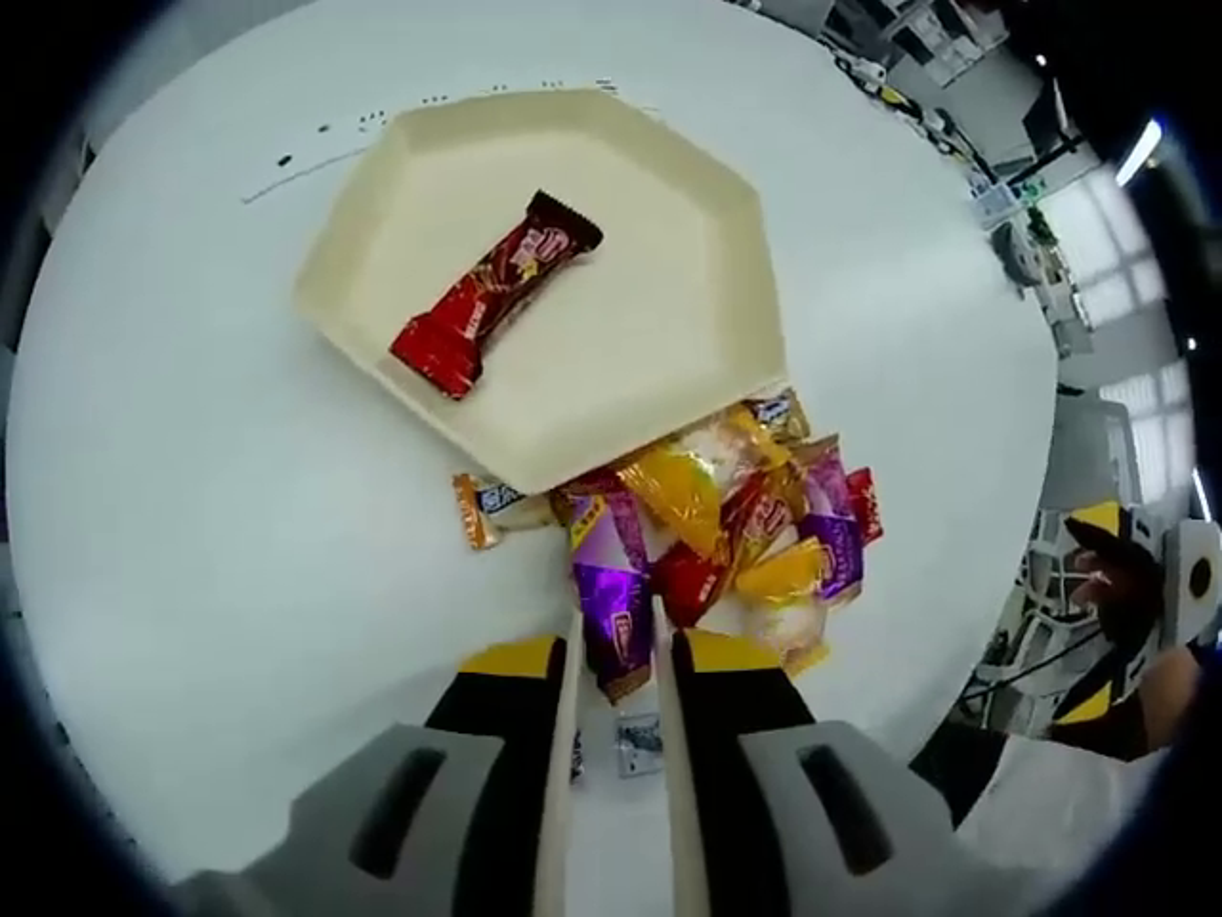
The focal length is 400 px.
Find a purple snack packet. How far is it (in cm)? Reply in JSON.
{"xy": [604, 526], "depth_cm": 13.7}
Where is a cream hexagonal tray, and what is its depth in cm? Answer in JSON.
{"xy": [652, 333], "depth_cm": 17.0}
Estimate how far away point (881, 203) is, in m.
0.298
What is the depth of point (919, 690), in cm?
20.3
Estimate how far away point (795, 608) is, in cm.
15.5
